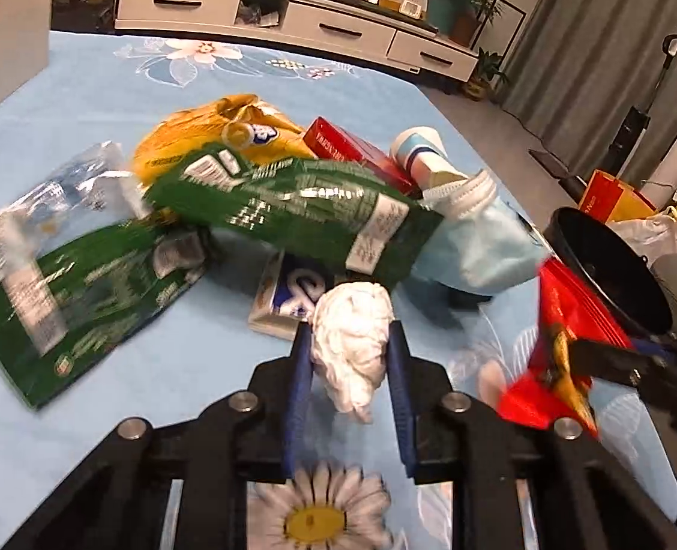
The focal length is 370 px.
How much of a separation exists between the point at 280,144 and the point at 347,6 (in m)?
1.783

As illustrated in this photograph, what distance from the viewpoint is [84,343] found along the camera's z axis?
137 mm

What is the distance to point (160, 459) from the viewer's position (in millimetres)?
67

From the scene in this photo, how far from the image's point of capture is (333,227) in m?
0.162

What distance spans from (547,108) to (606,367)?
2.652m

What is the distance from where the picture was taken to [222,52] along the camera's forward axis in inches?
16.68

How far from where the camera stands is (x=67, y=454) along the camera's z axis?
113 millimetres

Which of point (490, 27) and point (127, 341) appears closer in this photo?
point (127, 341)

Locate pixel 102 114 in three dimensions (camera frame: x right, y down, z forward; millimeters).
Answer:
(-217, -140, 263)

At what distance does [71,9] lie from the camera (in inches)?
39.75

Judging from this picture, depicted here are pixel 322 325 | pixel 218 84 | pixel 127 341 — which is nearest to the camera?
pixel 322 325

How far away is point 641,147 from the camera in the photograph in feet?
4.742

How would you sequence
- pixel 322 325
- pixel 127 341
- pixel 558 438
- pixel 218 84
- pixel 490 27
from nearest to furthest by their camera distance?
1. pixel 558 438
2. pixel 322 325
3. pixel 127 341
4. pixel 218 84
5. pixel 490 27

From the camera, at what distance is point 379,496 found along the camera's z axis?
0.488 feet

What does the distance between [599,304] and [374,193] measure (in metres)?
0.126

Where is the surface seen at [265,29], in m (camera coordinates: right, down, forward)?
(-0.369, -1.194, 1.495)

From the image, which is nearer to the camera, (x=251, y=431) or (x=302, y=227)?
(x=251, y=431)

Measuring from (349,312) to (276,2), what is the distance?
1.906m

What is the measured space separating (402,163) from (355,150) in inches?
2.45

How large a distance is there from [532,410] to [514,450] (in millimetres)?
71

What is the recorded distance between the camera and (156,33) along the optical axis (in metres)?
1.349

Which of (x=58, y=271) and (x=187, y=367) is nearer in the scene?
(x=58, y=271)

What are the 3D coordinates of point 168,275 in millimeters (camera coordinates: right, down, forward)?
(-88, 2, 178)
